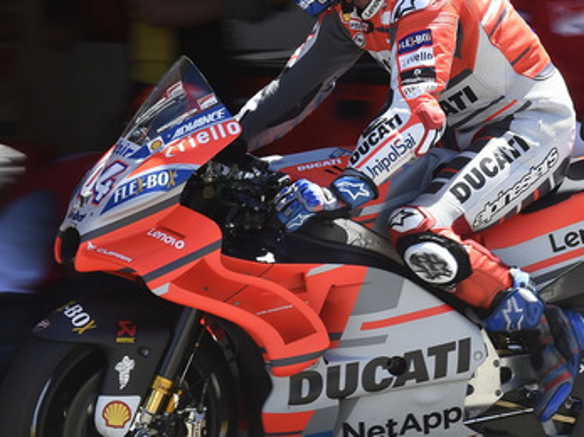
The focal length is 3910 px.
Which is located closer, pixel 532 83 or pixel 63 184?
pixel 532 83

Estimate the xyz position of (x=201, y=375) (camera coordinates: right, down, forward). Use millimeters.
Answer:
(-260, 450, 11177)

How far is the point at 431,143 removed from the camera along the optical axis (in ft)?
36.3

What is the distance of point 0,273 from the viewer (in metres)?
14.1

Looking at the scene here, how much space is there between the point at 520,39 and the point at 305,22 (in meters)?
8.99

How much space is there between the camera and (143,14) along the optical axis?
1561cm

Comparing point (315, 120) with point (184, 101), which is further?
point (315, 120)

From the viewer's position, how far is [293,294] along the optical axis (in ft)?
36.4

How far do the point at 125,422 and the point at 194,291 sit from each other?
411 mm

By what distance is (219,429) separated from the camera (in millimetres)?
11293

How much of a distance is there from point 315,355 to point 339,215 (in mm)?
421

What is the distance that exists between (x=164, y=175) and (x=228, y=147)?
1.79 ft

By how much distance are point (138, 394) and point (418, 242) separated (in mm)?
946

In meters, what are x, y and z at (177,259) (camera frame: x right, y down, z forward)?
(-0.31, 0.11, 10.75)

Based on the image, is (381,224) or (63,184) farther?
(63,184)

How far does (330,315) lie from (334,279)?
117 millimetres

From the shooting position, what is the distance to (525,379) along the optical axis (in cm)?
1170

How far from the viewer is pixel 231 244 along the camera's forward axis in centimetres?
1112

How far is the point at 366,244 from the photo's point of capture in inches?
447

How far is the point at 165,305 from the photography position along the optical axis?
436 inches

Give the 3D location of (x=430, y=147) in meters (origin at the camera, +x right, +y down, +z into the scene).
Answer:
(0.39, -0.20, 11.10)
